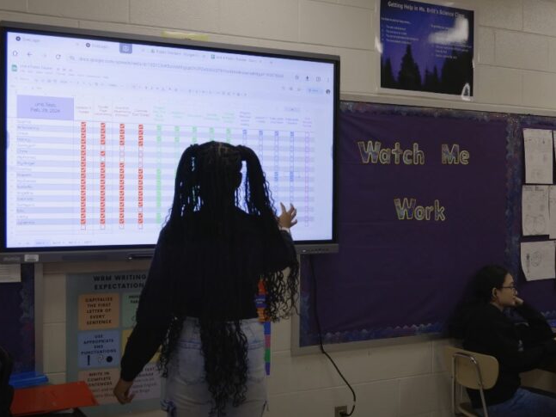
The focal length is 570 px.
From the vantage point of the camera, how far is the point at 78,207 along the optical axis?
2.08m

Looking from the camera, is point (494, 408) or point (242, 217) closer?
point (242, 217)

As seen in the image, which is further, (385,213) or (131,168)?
(385,213)

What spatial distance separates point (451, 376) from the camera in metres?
2.85

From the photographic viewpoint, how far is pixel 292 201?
2467 mm

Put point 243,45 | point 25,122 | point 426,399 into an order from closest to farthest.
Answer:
point 25,122
point 243,45
point 426,399

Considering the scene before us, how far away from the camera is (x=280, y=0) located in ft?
8.36

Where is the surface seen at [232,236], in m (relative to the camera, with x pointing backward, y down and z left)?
(-1.67, 0.08, 0.13)

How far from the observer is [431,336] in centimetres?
293

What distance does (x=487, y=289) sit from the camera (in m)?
2.89

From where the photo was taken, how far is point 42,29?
1.98m

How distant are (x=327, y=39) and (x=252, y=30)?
378 mm

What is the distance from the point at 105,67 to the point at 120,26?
0.78 feet

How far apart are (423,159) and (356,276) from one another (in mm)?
691

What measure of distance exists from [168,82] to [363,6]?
1103 mm

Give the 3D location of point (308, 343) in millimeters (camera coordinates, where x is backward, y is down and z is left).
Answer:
(-2621, 619, -138)

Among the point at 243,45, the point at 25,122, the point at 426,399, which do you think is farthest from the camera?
the point at 426,399

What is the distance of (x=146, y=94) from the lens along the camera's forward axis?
2177mm

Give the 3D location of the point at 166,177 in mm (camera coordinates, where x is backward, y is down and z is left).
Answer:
(-2235, -122, 442)

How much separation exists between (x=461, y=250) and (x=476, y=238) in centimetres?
12

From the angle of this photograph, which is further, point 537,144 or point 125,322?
point 537,144

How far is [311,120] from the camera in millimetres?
2494

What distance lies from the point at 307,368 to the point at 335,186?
0.85m
